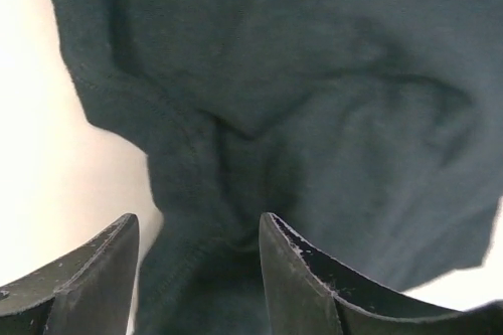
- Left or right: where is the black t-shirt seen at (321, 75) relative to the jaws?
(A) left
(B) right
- (B) right
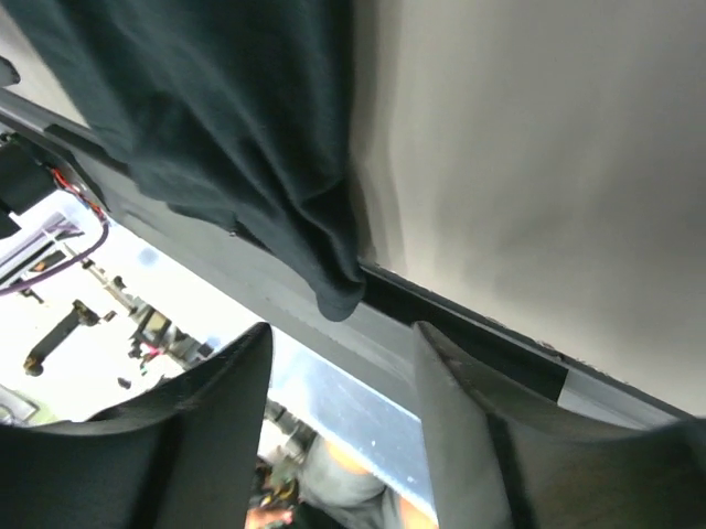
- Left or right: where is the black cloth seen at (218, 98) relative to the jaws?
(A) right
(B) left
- (B) left
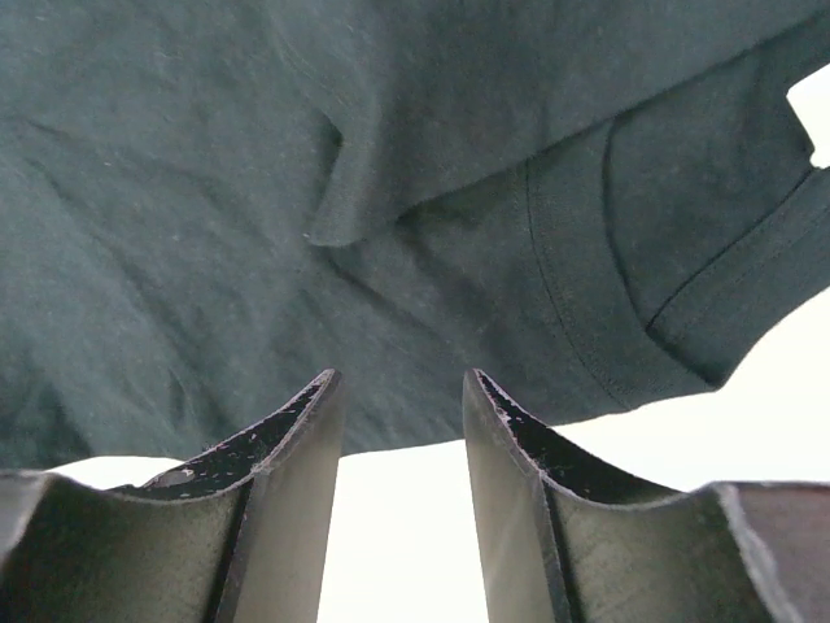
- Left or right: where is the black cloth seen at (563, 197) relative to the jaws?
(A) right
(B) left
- (A) right
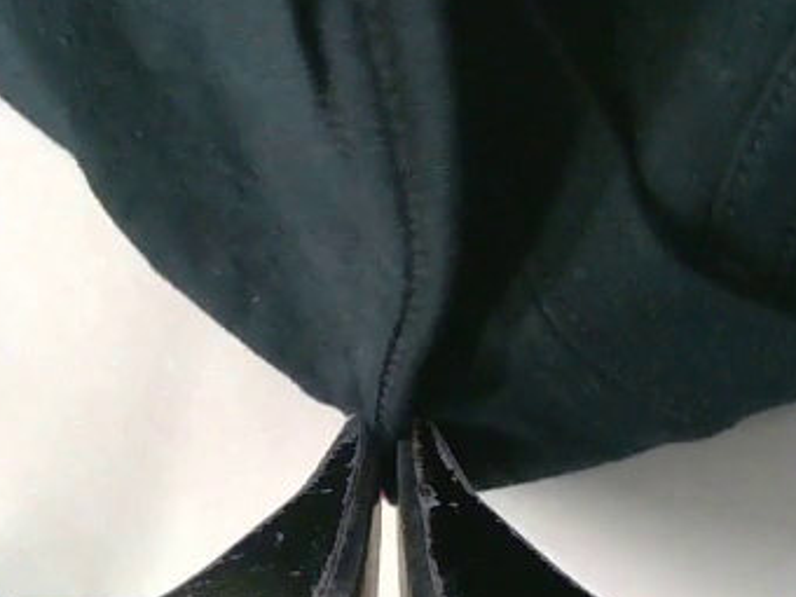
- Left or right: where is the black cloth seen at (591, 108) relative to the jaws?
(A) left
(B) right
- (B) right
